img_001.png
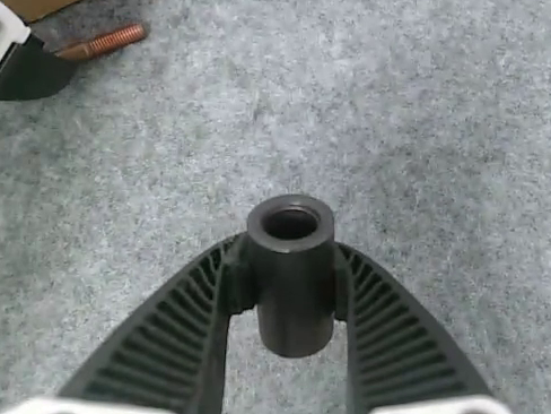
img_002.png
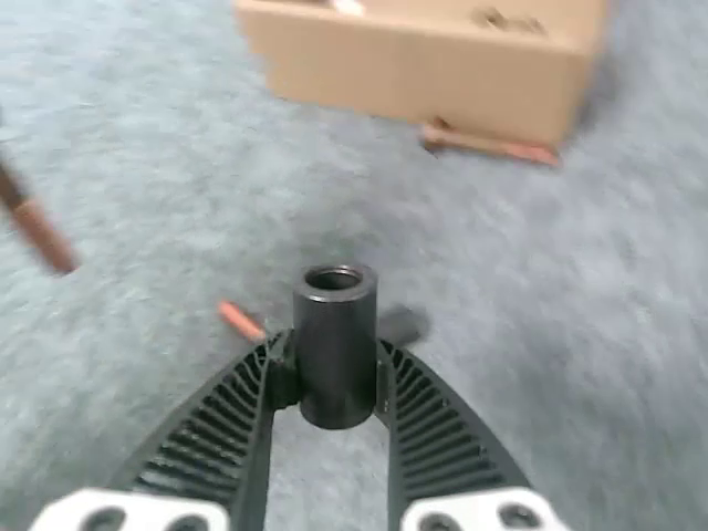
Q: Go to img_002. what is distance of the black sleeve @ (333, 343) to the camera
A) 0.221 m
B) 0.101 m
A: B)
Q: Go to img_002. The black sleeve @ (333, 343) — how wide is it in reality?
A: 0.018 m
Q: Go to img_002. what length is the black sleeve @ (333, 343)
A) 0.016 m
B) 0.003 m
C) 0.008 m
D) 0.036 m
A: D)
